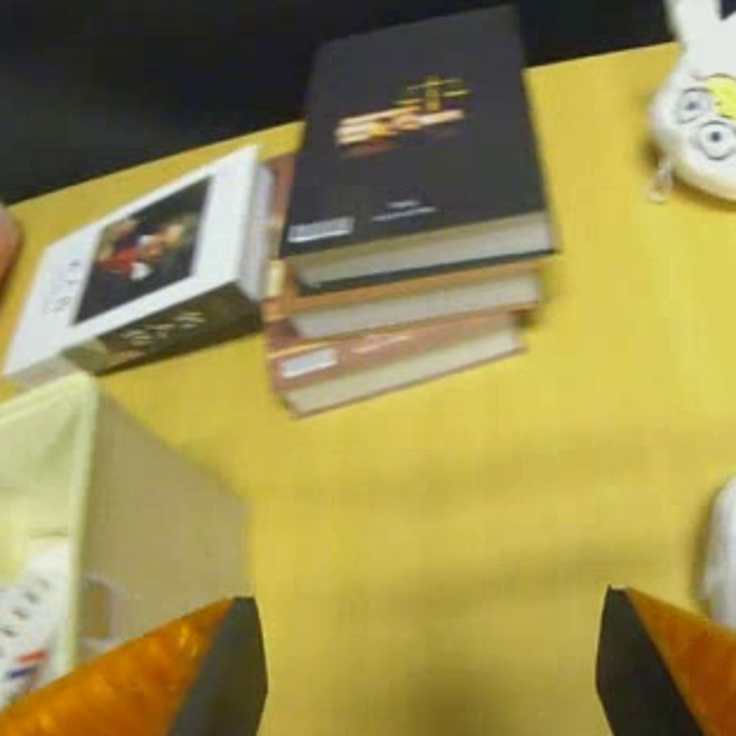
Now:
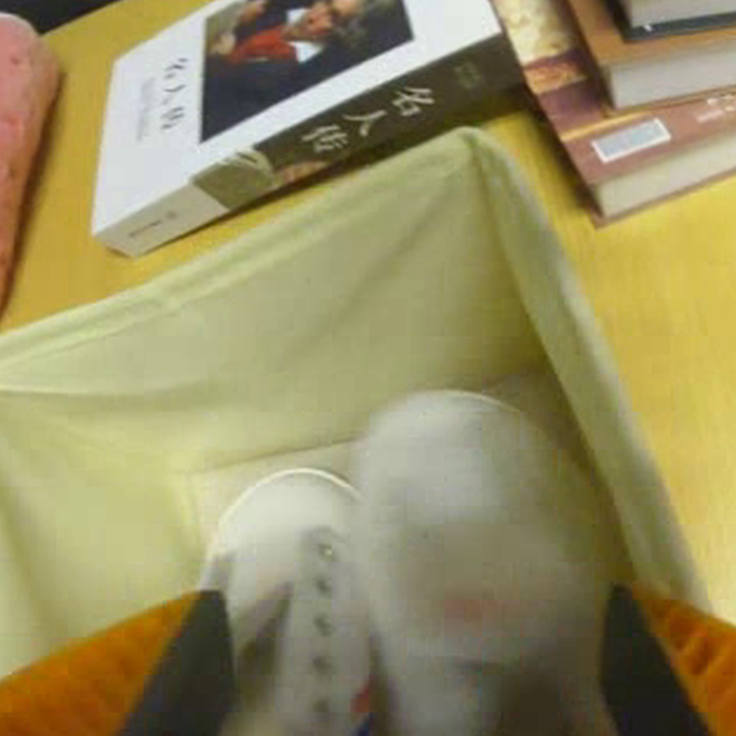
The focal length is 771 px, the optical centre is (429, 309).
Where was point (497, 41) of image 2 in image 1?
[233, 285]
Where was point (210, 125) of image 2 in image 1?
[79, 314]
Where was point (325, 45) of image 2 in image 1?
[151, 269]
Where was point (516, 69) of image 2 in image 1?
[251, 303]
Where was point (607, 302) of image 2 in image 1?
[276, 479]
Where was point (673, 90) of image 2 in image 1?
[343, 328]
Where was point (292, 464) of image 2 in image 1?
[58, 544]
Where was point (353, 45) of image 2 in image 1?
[164, 273]
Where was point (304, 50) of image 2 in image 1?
[139, 270]
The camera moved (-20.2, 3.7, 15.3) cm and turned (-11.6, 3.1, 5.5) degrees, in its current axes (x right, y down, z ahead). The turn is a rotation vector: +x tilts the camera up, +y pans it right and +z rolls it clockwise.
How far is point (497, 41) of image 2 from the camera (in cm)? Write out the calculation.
In image 1: (233, 285)
Lens distortion: too large to triangulate
Estimated depth ≈ 34.9 cm
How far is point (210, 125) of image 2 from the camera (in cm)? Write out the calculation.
In image 1: (79, 314)
Lens distortion: too large to triangulate
Estimated depth ≈ 42.0 cm
